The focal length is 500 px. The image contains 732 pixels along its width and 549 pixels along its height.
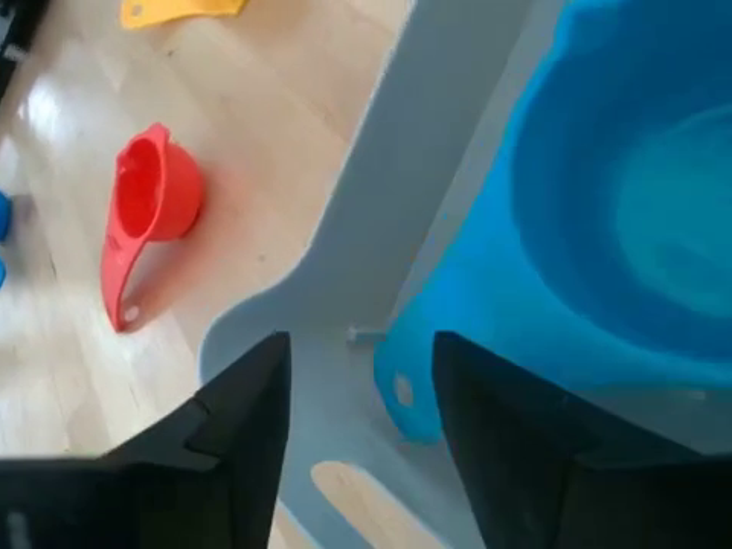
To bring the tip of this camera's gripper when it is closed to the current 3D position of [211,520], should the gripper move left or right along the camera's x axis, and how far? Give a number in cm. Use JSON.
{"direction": "left", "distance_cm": 1.7}

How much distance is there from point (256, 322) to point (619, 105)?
115 millimetres

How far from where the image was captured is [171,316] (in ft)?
0.922

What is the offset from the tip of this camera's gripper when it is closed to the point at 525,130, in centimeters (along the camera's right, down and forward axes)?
(3.9, -5.5, 2.0)

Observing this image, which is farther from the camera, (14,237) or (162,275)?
(14,237)

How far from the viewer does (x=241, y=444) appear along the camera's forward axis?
6.1 cm

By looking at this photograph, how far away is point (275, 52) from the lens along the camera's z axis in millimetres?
262

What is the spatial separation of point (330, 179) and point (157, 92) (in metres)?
0.181

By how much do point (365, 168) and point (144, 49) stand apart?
28.2 cm

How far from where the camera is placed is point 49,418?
1.154ft

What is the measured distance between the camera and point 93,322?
13.12 inches

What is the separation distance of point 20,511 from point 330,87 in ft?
0.749

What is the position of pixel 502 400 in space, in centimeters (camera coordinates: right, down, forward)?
(2.1, 1.9, 7.9)

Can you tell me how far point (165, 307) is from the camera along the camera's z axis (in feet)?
0.939

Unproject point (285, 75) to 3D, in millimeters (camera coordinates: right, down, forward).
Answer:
(-42, -104, 255)

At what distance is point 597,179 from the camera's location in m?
0.140

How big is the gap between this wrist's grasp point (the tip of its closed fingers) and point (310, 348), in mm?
62

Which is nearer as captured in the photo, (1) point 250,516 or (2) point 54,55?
(1) point 250,516

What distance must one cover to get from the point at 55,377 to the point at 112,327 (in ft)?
0.324

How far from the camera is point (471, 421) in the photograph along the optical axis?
8.9 cm

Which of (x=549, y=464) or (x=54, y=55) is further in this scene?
(x=54, y=55)

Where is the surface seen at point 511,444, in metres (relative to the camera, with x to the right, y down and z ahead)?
(0.022, 0.025, 0.076)

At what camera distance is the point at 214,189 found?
275 millimetres

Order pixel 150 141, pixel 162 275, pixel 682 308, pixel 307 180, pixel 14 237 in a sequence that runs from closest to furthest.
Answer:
pixel 682 308
pixel 307 180
pixel 150 141
pixel 162 275
pixel 14 237

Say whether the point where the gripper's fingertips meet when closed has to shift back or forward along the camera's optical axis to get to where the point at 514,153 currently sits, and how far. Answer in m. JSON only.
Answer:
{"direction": "forward", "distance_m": 0.020}

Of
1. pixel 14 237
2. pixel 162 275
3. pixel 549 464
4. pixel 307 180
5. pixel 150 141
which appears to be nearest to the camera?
pixel 549 464
